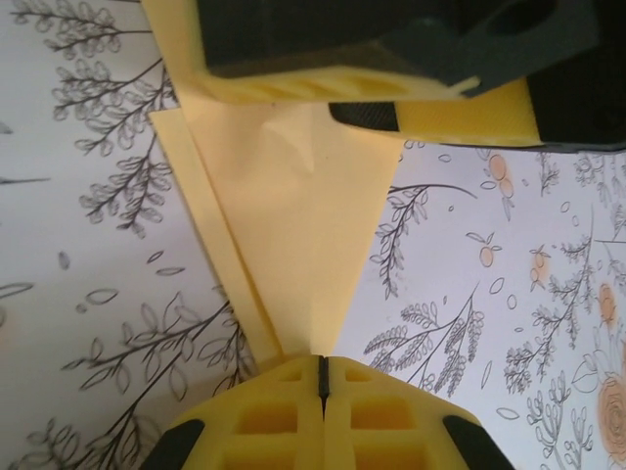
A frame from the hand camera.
From the lens, the paper plane at <293, 235> is about four inches away.
Between pixel <370, 216> and pixel <8, 288>, the object deeper in the scene is pixel <370, 216>.
Taking depth into account, pixel <573, 212> and pixel <344, 310> are six inches apart.
The estimated depth of pixel <509, 146> from the camera is four inches.
